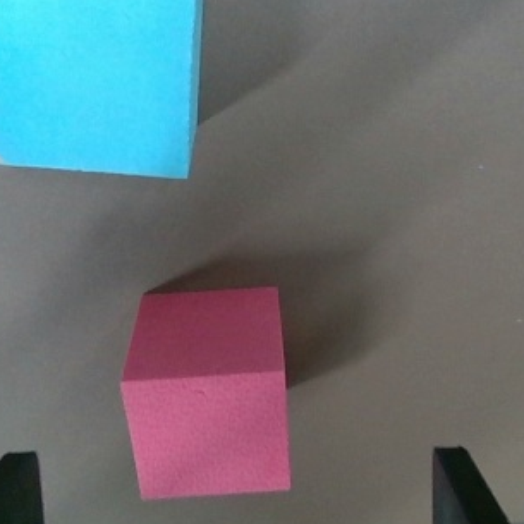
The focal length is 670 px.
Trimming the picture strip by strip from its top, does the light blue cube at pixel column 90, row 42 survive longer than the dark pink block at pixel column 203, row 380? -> no
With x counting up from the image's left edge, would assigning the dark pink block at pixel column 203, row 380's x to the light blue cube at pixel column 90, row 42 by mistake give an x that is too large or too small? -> too large
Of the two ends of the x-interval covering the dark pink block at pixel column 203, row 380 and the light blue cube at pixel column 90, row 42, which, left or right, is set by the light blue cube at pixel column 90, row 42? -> left
